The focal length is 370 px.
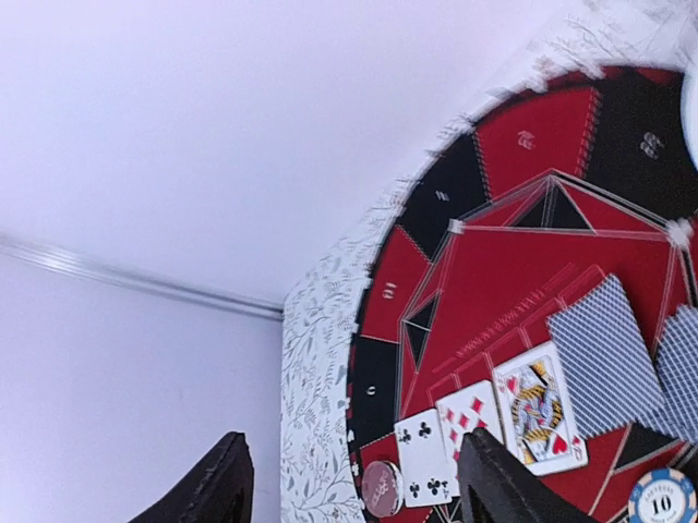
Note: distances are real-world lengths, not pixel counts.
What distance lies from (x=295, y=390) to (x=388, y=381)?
0.251 metres

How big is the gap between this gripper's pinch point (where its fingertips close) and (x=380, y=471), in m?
0.281

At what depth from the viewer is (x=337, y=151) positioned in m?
0.422

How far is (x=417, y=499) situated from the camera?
27.9 centimetres

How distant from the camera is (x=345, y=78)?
0.338 m

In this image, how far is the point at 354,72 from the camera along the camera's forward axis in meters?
0.332

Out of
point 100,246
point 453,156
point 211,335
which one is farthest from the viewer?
point 211,335

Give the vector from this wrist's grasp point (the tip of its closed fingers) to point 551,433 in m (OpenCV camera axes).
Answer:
(0.130, 0.061, 0.108)

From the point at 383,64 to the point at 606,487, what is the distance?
384 millimetres

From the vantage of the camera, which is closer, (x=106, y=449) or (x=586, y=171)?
(x=586, y=171)

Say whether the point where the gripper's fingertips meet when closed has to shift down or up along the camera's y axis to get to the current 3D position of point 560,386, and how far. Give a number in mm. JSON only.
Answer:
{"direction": "down", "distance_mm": 31}

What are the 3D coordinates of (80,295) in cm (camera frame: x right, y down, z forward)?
(-50.0, 6.6, 56.0)

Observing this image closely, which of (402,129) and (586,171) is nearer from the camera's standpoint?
(586,171)

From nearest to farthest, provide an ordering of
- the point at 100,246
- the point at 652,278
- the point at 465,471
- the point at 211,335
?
the point at 465,471 < the point at 652,278 < the point at 100,246 < the point at 211,335

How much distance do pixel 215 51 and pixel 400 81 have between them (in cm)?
18.5

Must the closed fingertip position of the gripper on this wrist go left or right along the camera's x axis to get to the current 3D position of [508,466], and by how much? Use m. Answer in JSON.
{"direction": "right", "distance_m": 0.033}

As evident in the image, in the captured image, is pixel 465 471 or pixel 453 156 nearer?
pixel 465 471

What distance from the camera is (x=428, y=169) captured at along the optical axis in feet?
1.358

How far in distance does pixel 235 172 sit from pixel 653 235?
1.440ft

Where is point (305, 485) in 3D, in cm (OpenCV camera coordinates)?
(-6.2, 31.5, 45.2)

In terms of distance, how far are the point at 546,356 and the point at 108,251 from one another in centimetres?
69.3

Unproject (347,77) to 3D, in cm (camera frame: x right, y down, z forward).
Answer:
(-0.3, -17.9, 33.7)

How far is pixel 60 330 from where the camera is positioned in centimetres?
51.3

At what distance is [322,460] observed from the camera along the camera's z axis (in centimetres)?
43.5

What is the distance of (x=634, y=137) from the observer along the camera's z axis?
19.9 centimetres

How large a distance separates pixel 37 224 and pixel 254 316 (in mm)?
480

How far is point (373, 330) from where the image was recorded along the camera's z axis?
0.420 metres
